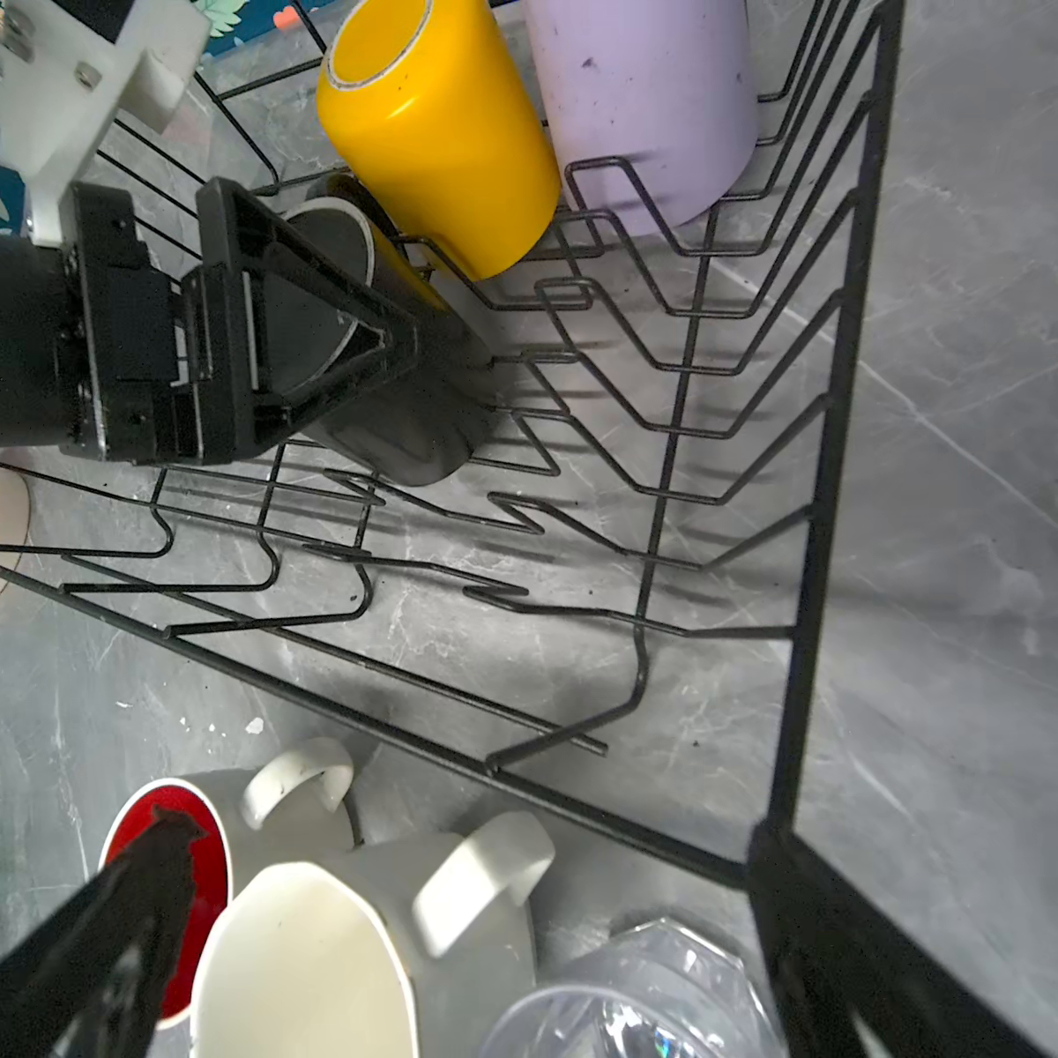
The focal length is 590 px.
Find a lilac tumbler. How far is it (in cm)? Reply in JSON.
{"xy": [647, 100], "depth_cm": 21.4}
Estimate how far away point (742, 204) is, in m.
0.278
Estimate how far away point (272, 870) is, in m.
0.182
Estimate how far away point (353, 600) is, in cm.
33.2
